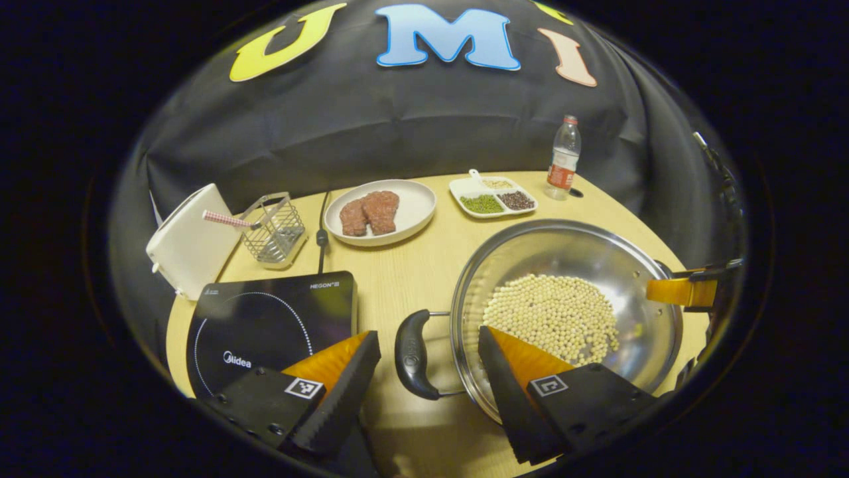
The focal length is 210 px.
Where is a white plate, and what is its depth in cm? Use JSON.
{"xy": [416, 198], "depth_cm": 40.7}
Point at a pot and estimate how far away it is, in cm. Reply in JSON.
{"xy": [546, 246], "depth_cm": 23.1}
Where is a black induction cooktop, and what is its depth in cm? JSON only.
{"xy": [266, 320], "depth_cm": 16.1}
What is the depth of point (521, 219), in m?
0.361
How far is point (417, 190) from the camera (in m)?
0.413
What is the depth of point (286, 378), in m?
0.064
